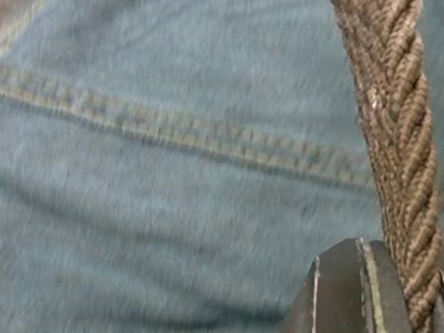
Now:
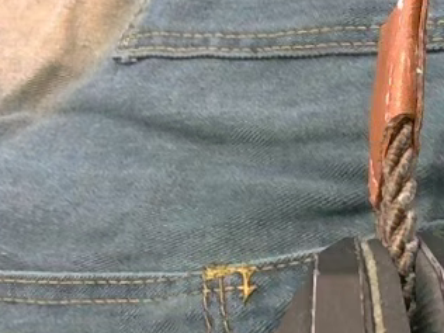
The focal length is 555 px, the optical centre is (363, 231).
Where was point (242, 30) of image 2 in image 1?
[112, 96]
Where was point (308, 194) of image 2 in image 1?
[137, 297]
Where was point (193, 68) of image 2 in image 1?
[47, 123]
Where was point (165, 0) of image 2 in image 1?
[35, 40]
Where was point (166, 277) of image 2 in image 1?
out of view
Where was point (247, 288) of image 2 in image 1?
out of view
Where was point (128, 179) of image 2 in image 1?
out of view
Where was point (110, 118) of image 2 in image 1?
out of view
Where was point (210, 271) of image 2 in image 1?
out of view
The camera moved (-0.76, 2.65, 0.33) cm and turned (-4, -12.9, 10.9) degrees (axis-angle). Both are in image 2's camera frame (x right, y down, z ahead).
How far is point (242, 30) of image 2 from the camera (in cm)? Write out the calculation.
Match in image 1: (112, 96)
Lens distortion: small
With the camera's turn undone = (112, 96) rotated by (4, 12.9, -10.9) degrees = (225, 102)
Shift in y = 102 - 30 = 72 px
Pixels from centre = 102 - 231 = -129 px
Depth = (focal length * move down - pixels from centre * move ahead) / shift = (555 * 2.65 - (-129) * 0.33) / 72 = (1470.75 - (-42.57)) / 72 = 1513.32 / 72 = 21.0 cm
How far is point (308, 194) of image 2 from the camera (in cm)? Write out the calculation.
Match in image 1: (137, 297)
Lens distortion: small
With the camera's turn undone = (137, 297) rotated by (4, 12.9, -10.9) degrees = (285, 283)
Shift in y = 283 - 194 = 89 px
Pixels from centre = 283 - 231 = 52 px
Depth = (focal length * move down - pixels from centre * move ahead) / shift = (555 * 2.65 - 52 * 0.33) / 89 = (1470.75 - 17.16) / 89 = 1453.59 / 89 = 16.3 cm
